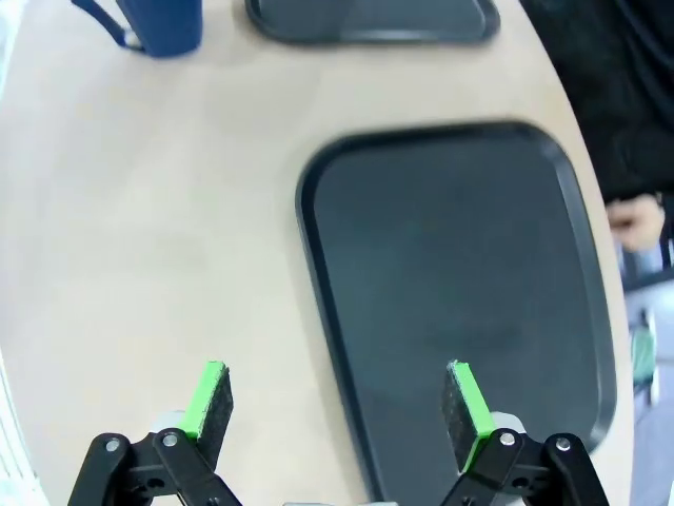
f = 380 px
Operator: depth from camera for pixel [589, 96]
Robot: 13.5 inches
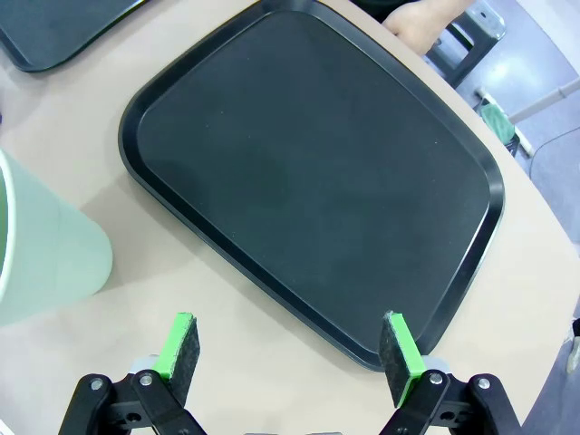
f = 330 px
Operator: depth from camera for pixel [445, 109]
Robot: 12.3 inches
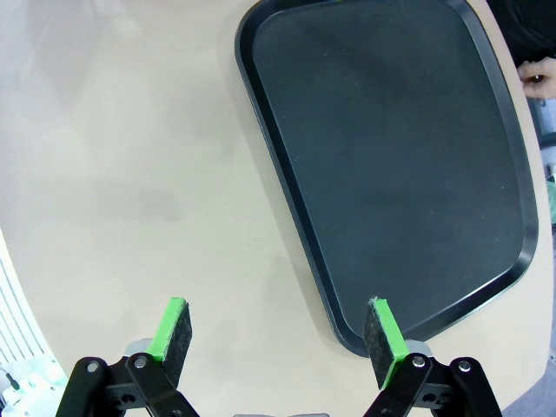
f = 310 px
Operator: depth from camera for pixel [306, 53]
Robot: 9.5 inches
